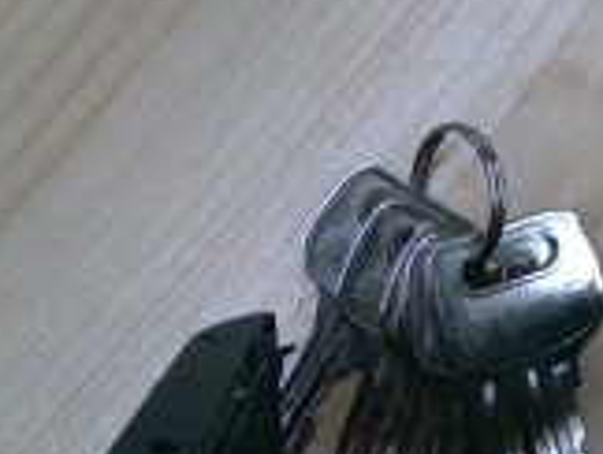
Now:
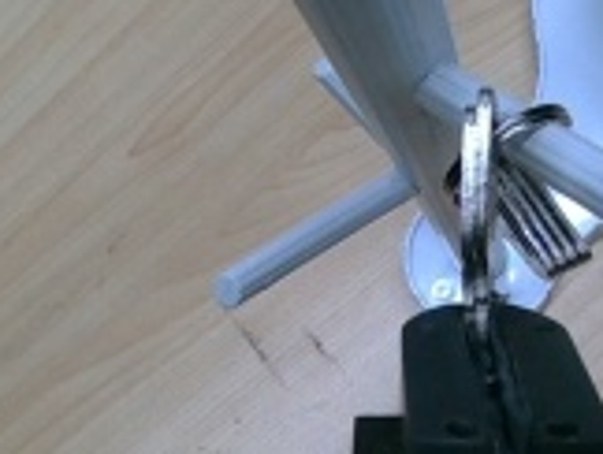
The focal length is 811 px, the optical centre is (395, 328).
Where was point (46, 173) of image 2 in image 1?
out of view
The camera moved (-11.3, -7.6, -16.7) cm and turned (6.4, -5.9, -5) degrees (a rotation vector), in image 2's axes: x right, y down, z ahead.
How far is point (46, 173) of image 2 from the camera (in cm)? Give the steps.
Match in image 1: out of view, so can't triangulate
Depth by eye ≈ 35.0 cm
